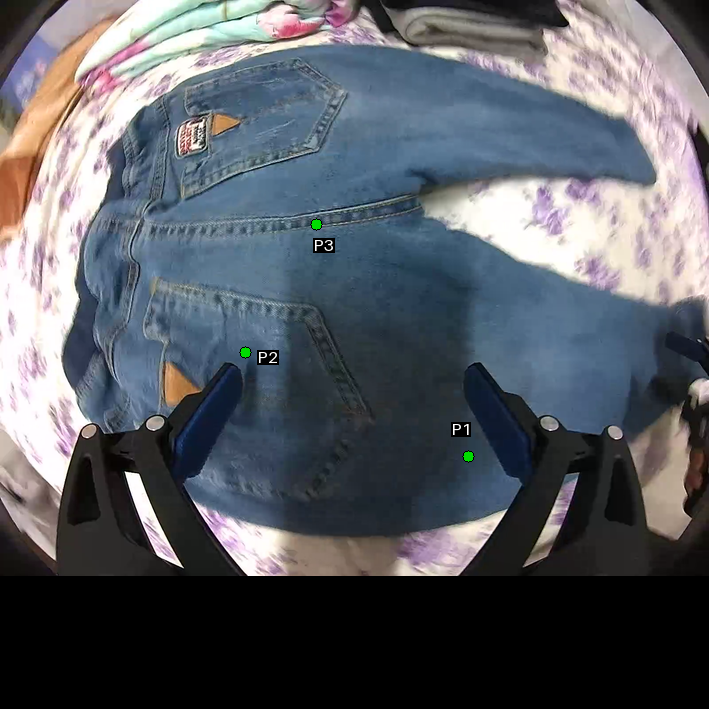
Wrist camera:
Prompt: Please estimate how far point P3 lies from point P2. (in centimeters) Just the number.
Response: 7.8

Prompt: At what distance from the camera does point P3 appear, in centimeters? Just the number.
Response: 14.6

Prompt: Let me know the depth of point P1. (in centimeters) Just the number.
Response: 12.2

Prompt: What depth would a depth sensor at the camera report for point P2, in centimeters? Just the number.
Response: 13.0

